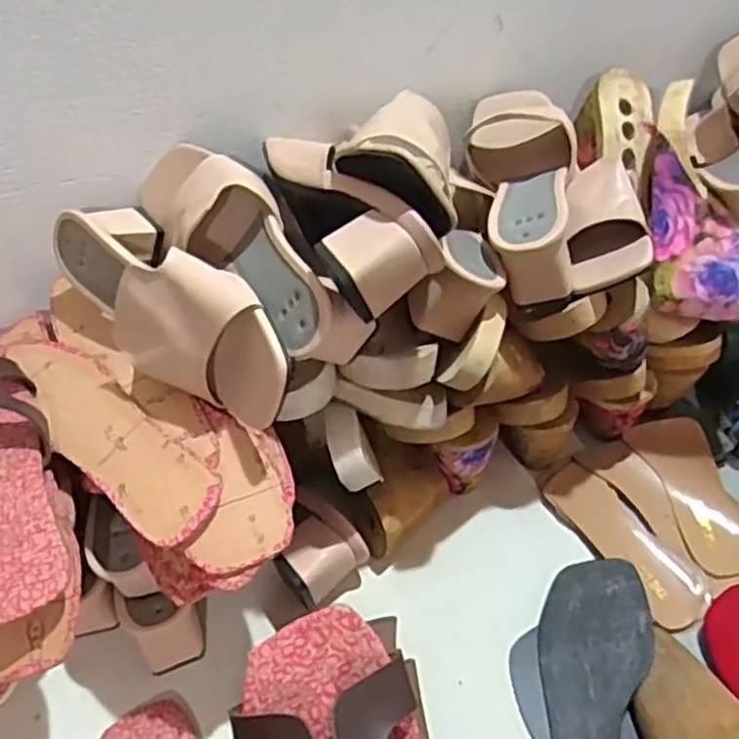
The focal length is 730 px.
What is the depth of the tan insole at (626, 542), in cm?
63.1
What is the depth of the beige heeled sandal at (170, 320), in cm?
50.8
